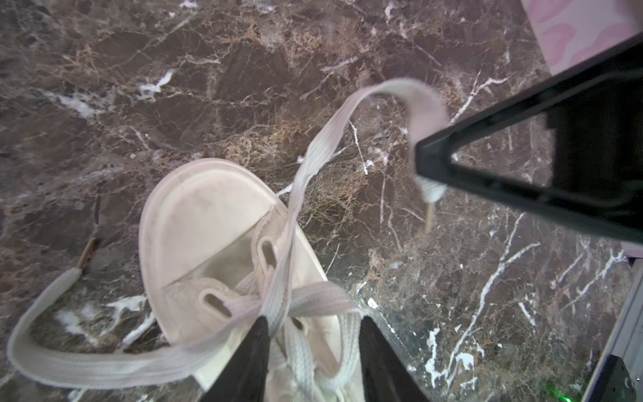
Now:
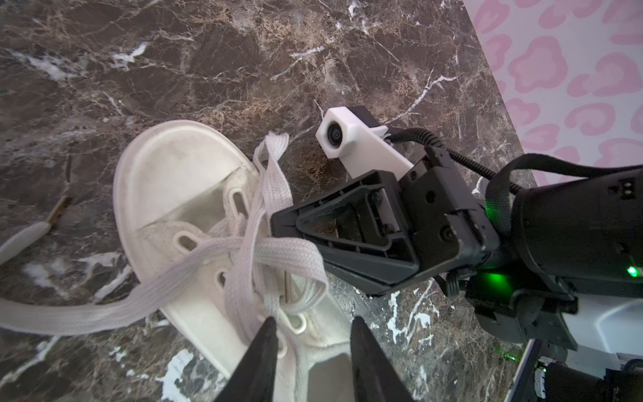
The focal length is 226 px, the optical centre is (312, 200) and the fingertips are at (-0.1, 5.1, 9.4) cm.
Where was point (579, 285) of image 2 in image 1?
out of view
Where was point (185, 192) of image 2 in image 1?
[211, 246]
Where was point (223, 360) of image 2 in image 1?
out of view
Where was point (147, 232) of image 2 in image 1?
[172, 291]
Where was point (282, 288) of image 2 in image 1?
[318, 355]
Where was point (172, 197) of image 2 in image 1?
[198, 252]
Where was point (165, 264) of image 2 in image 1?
[190, 323]
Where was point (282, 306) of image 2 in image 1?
[318, 382]
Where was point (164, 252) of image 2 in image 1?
[189, 310]
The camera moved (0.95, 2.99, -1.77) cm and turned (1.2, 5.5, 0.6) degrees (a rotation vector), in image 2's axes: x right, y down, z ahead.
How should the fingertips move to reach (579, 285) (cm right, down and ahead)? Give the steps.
Match in image 1: out of view, so can't triangulate
Estimated depth ≈ 13.6 cm
Right of the camera ≈ 16.1 cm
Down from the camera ≈ 4.8 cm
From the fingertips = (right, down, depth) - fingertips = (16.1, 4.8, 13.6) - (-0.1, 5.1, 9.4) = (16.2, -0.3, 4.2) cm
Between the fingers? no
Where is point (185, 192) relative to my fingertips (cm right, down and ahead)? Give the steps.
Match in image 1: (211, 246)
Lens distortion: small
Without the rotation = (211, 246) rotated by (-1.2, -5.5, -0.6) degrees = (184, 255)
Parallax in y = 255 - 192 = 63 px
Pixels from centre = 255 - 200 = 55 px
Depth = (focal length * move down - pixels from centre * move ahead) / parallax = (226 * 2.99 - 55 * (-1.77)) / 63 = (675.74 - (-97.35)) / 63 = 773.09 / 63 = 12.3 cm
Right of the camera = (x - centre x) * depth / focal length = (185 - 312) * 12.3 / 226 = -6.9 cm
Down from the camera = (y - centre y) * depth / focal length = (192 - 200) * 12.3 / 226 = -0.4 cm
From the fingertips = (right, down, depth) - fingertips = (-6.9, -0.4, 12.3) - (-0.1, 5.1, 9.4) = (-6.8, -5.5, 2.9) cm
Between the fingers? no
